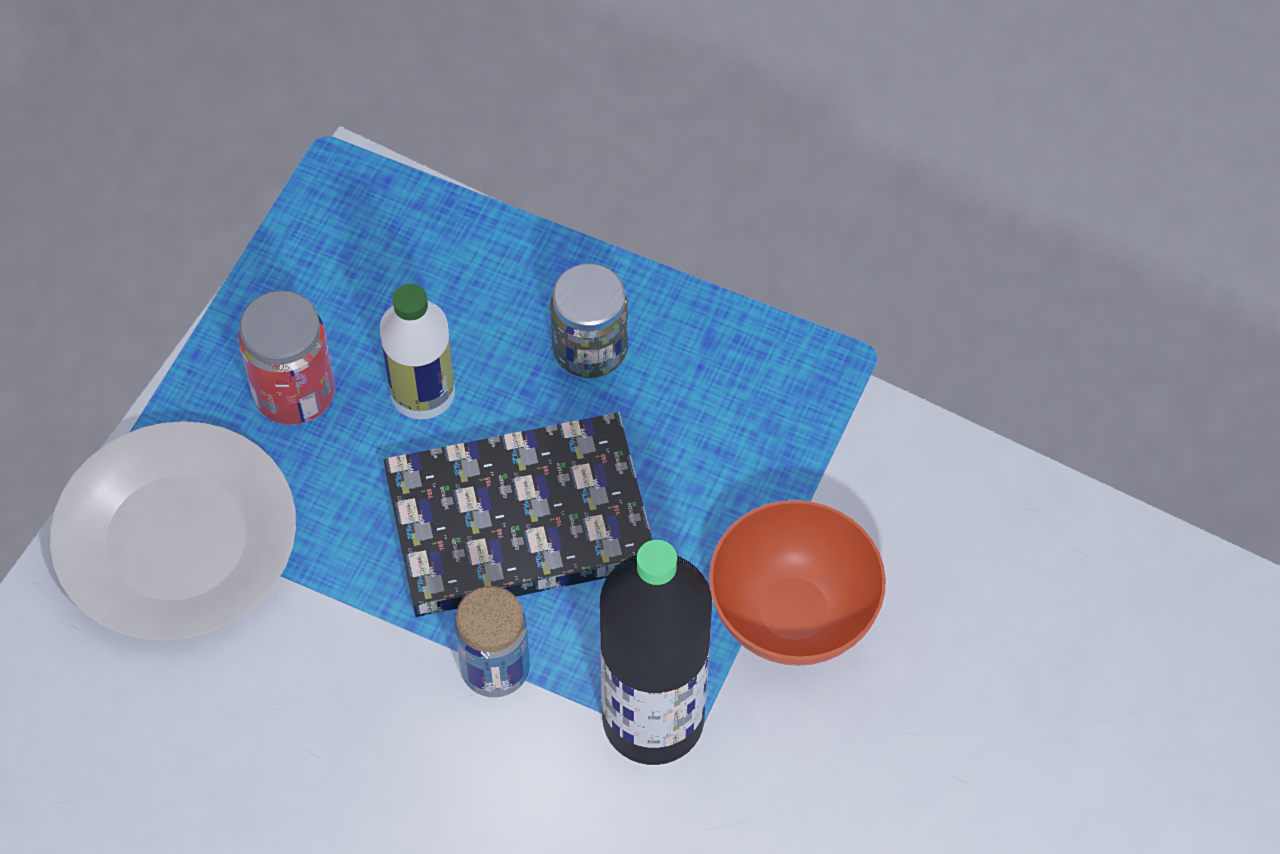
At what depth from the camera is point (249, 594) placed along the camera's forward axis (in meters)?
2.271

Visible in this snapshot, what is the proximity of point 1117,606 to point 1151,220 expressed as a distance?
1054mm

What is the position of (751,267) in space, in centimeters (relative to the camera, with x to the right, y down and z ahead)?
(13.7, -19.6, 319.6)

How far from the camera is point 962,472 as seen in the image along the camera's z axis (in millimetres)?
2352

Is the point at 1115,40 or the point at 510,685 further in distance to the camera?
the point at 1115,40

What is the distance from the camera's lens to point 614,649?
2.037 m

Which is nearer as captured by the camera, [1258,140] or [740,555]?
[740,555]

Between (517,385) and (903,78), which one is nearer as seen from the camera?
(517,385)

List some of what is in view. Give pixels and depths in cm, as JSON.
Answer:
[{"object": "bottle", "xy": [417, 354], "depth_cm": 227.6}]

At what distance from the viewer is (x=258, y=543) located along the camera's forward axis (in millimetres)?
2304

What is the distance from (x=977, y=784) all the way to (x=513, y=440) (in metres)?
0.512

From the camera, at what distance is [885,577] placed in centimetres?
222.8

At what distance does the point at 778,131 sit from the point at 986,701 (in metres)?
1.223

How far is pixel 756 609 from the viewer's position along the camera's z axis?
2279mm

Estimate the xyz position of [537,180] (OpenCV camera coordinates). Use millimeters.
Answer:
(-128, -309, 3258)

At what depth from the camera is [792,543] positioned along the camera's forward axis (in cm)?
229.3

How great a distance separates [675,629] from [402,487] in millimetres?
407

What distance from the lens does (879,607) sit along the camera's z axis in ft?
7.266
